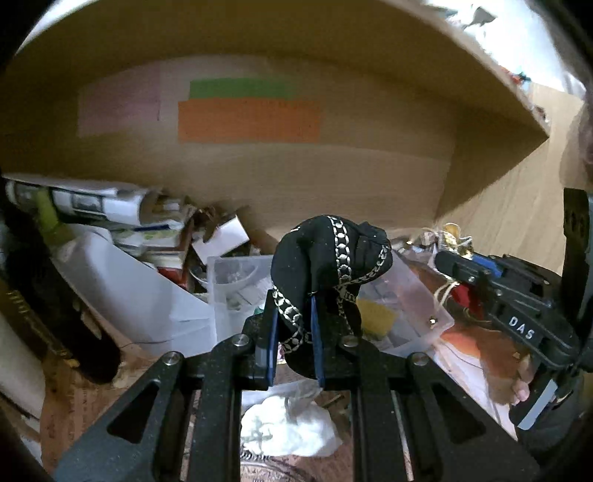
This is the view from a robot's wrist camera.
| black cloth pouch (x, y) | column 326, row 259 |
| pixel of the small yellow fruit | No small yellow fruit in this image |
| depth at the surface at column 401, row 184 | 15.7 inches |
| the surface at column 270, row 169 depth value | 12.8 inches |
